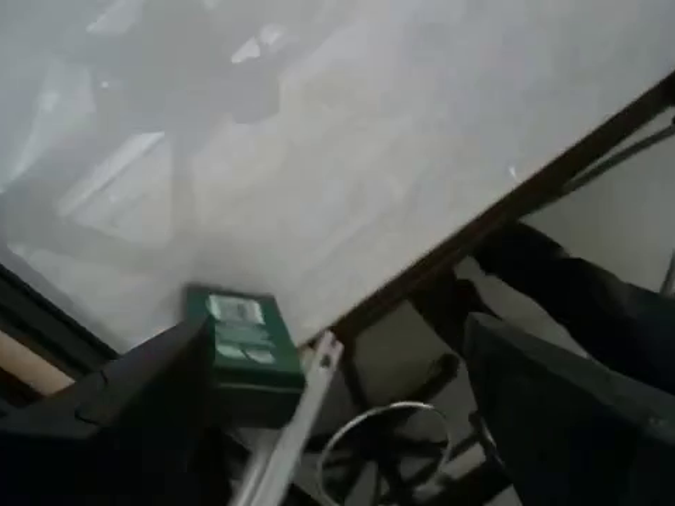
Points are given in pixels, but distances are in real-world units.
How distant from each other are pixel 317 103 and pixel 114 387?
20.4 centimetres

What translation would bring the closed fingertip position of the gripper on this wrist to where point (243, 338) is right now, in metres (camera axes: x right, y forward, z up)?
(-0.050, 0.122, -0.024)

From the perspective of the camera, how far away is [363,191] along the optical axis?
273 mm

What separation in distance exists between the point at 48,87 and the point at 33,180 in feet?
0.152

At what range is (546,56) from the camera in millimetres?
272

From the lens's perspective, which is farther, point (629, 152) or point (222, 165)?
point (629, 152)

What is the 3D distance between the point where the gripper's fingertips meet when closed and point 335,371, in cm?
21.4

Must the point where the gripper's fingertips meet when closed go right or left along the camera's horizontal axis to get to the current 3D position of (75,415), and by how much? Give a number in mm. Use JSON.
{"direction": "left", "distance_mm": 37}

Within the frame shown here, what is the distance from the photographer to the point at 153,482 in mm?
72

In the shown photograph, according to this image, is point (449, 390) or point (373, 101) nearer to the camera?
point (373, 101)

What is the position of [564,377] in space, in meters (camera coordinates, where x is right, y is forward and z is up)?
(0.036, 0.076, -0.020)

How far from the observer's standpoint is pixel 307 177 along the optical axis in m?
0.259

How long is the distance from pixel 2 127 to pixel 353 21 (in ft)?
0.582

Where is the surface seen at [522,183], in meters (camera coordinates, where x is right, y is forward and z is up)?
(0.119, 0.305, 0.045)

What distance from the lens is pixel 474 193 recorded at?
0.298m

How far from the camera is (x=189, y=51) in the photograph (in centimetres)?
21.3

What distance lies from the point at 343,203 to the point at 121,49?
0.140m

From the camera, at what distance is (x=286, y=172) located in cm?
25.3

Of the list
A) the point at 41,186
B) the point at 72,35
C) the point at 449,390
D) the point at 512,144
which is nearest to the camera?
the point at 72,35

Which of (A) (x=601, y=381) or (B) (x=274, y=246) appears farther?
(B) (x=274, y=246)

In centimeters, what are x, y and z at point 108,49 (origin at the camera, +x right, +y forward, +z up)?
(-10.6, 20.2, 9.4)

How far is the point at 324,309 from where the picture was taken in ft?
0.989

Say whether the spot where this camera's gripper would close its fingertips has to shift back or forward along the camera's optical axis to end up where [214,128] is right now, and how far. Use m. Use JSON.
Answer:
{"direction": "forward", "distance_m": 0.122}

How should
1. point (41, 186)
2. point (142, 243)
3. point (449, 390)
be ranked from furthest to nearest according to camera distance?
point (449, 390) → point (142, 243) → point (41, 186)

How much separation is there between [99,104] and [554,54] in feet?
0.824

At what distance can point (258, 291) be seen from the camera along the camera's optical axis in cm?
28.1

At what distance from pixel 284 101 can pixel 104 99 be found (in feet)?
0.289
